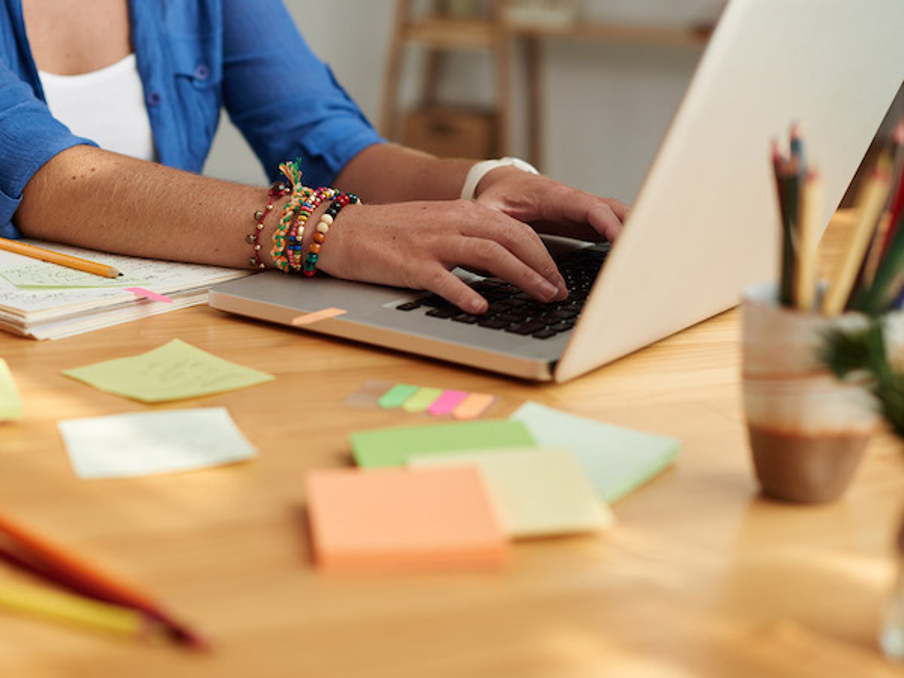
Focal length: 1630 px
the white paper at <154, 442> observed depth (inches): 30.6
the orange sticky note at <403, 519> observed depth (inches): 26.5
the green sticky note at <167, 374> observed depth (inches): 34.4
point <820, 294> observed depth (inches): 27.4
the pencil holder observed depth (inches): 27.0
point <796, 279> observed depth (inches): 26.9
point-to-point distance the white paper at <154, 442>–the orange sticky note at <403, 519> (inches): 6.4
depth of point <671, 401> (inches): 33.6
